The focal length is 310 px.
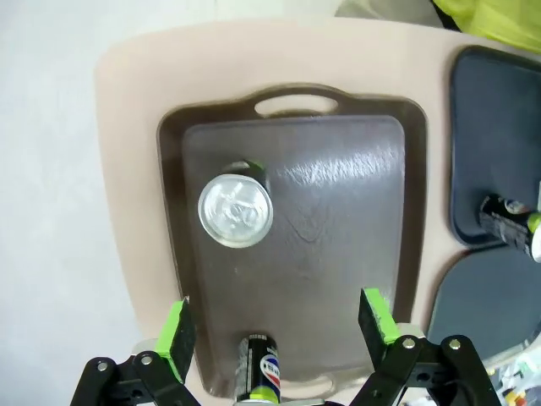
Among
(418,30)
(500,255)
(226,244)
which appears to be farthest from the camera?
(500,255)

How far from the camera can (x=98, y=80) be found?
293mm

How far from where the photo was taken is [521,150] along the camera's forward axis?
1.076 feet

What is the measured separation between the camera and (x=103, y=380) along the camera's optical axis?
0.079 metres

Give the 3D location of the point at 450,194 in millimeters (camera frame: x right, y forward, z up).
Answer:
(224, 337, 15)

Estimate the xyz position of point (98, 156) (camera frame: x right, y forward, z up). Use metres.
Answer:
(-0.201, 0.317, 0.059)

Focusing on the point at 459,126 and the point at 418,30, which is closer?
the point at 418,30

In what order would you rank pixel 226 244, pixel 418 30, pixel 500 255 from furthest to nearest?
pixel 500 255 > pixel 418 30 > pixel 226 244

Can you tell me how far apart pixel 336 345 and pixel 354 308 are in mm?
64

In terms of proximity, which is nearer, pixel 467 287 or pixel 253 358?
pixel 253 358

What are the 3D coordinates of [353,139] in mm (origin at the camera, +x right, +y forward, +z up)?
(90, 319, 72)

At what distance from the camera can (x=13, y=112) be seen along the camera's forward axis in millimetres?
331

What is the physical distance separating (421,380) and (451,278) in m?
0.349

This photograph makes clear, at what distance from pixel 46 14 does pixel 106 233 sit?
38.6cm

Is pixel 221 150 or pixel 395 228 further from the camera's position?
pixel 395 228

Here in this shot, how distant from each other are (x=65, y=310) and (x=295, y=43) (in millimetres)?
480

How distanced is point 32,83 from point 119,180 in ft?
0.742

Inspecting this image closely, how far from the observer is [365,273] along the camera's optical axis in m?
0.359

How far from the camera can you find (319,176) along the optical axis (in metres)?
0.327

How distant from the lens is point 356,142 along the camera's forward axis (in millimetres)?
319

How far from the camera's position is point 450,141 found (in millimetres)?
322

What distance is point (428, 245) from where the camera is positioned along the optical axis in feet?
1.172

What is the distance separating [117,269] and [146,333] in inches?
4.01
